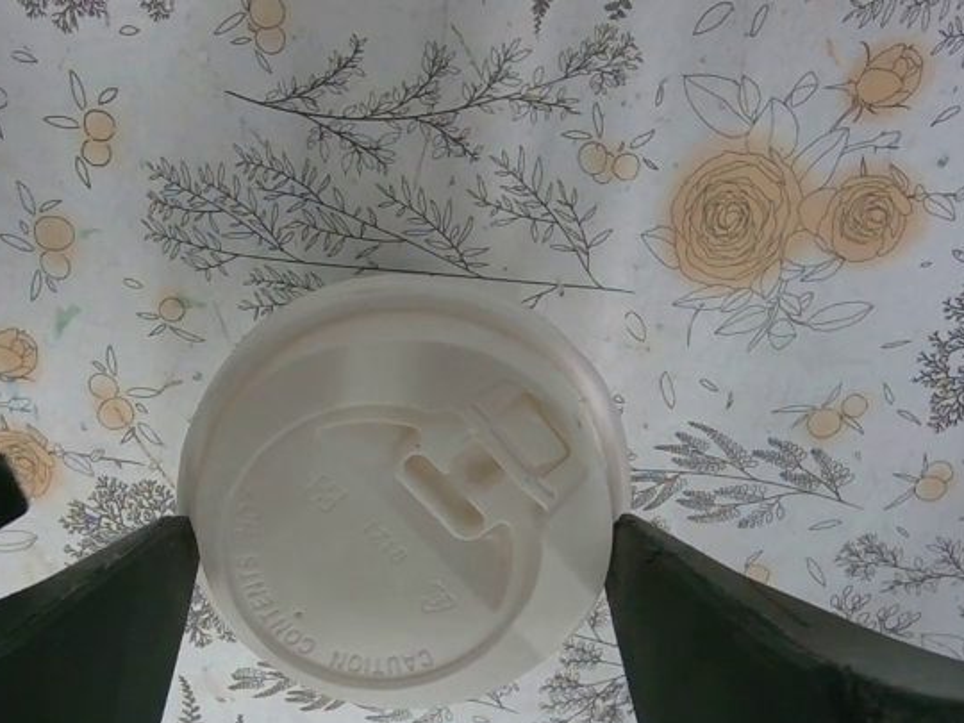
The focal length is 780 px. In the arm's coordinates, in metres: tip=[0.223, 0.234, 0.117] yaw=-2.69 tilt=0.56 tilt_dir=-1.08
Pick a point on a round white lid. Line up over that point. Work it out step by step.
Round white lid: at (406, 481)
Where the gripper would land: (395, 532)
Gap right in the picture ≈ 0.003 m
Gap up in the picture ≈ 0.012 m
Picture right, in the arm's axes = (cos(yaw), sin(yaw)) = (cos(-2.69), sin(-2.69)) = (-0.900, -0.436)
Picture up, in the arm's axes = (-sin(yaw), cos(yaw)) = (0.436, -0.900)
Move = gap right × picture right + gap up × picture up = 0.003 × (-0.900, -0.436) + 0.012 × (0.436, -0.900) = (0.003, -0.012) m
Goal = tip + move = (0.223, 0.234) + (0.003, -0.012) = (0.226, 0.222) m
Distance to move = √(0.003² + (-0.012)²) = 0.012 m
Lined up already (within 0.02 m)? 0.012 < 0.02, so yes
